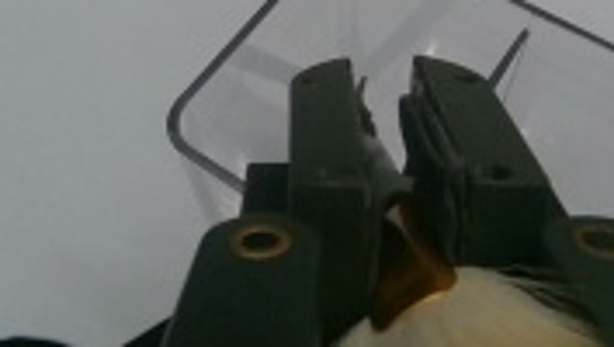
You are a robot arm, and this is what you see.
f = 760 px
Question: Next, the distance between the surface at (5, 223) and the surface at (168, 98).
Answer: Approximately 64 mm.

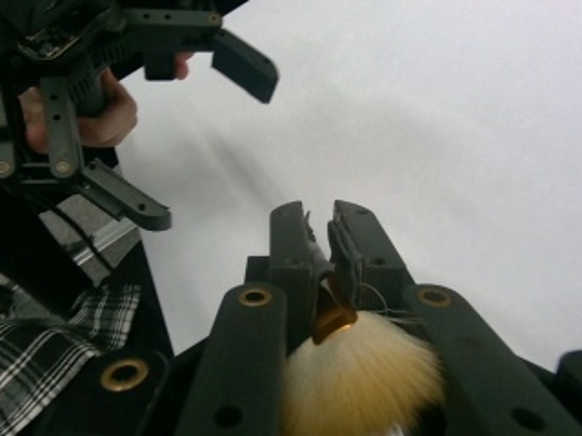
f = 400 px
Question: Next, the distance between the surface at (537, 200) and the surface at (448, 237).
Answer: Approximately 50 mm.

